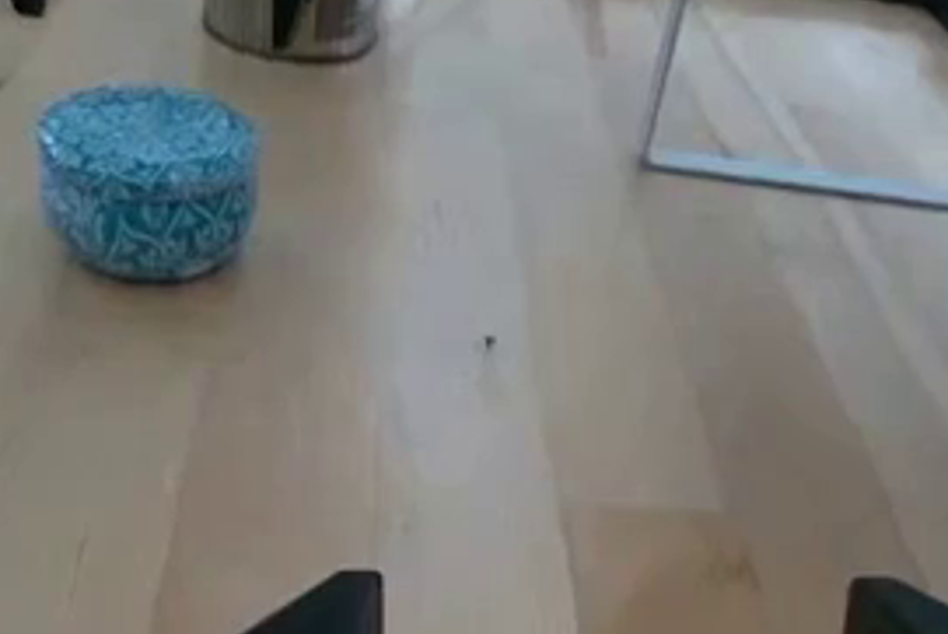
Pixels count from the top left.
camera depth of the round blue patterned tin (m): 0.317
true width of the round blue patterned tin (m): 0.057
